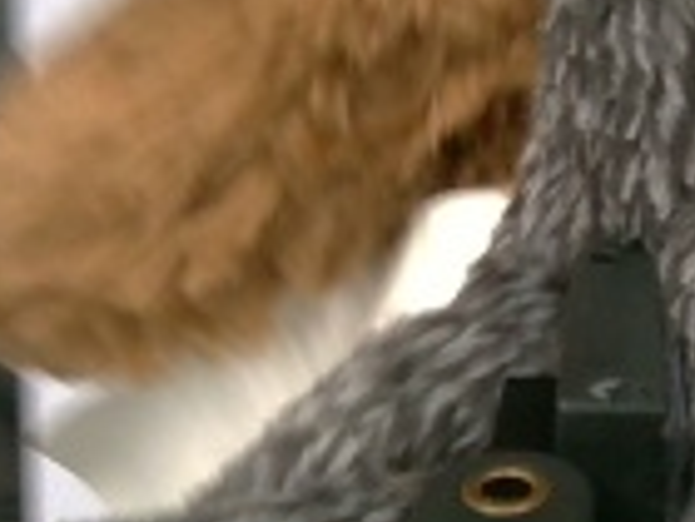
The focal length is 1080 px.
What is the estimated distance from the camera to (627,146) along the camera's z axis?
100 mm

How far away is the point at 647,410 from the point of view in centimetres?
7.3

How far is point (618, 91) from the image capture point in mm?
100

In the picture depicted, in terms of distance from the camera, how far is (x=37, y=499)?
0.246 meters

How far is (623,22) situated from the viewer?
10.0 cm

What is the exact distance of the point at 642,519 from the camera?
0.243 feet

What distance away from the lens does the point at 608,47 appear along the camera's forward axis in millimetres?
101

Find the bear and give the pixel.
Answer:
(320, 67)
